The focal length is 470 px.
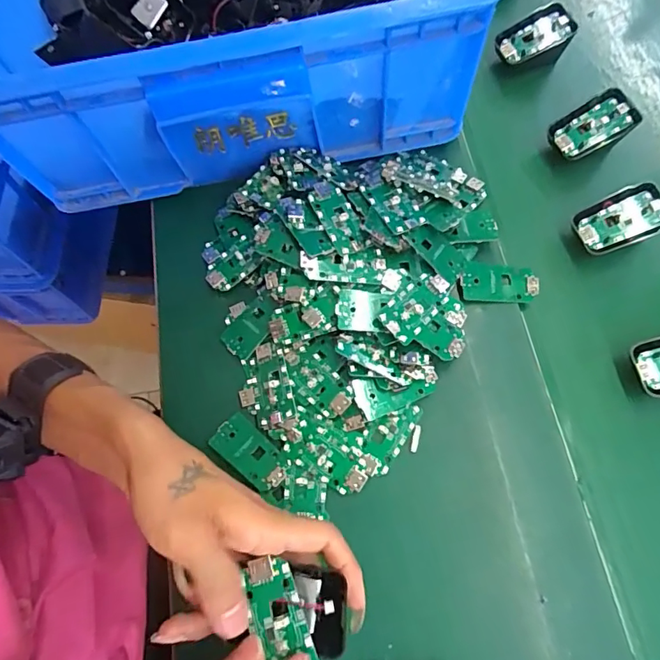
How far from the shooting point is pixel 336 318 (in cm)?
36.0

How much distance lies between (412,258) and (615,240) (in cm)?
17.1

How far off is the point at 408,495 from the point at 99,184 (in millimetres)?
368

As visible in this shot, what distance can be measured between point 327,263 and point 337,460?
14.7cm

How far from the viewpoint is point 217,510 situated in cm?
25.1

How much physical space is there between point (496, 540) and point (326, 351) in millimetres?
180

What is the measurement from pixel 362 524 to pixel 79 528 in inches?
9.41

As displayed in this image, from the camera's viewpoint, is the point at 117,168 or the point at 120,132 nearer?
the point at 120,132

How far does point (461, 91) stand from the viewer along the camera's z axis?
0.391 m

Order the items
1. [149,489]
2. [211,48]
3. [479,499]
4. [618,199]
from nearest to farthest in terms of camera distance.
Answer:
1. [149,489]
2. [211,48]
3. [479,499]
4. [618,199]

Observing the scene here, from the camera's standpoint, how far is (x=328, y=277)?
14.00 inches

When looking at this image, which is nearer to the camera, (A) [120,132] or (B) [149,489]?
(B) [149,489]

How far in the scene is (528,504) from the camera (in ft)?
1.088

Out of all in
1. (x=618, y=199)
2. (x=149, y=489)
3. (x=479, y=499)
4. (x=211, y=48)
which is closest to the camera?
(x=149, y=489)

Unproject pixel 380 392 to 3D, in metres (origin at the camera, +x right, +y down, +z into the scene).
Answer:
(0.037, 0.046, 0.350)

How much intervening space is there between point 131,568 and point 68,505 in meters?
0.075

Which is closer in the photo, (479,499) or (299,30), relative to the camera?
(299,30)

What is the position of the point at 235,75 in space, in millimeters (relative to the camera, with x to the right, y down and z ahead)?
(-64, -171, 317)

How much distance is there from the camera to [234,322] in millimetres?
390

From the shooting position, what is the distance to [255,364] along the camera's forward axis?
377 millimetres

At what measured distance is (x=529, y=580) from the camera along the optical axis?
31.9 cm

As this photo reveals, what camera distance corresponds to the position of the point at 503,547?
326 millimetres

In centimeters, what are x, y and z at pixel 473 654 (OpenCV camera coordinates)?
(9.4, 21.2, 30.8)
